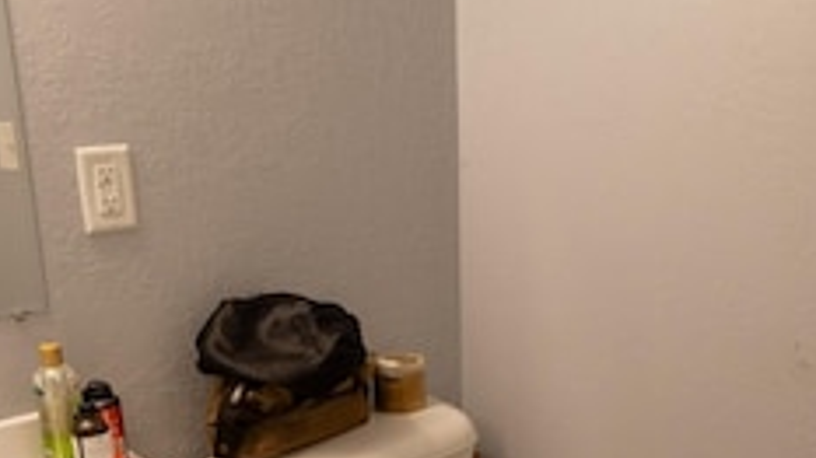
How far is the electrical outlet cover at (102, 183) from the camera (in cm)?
147.2
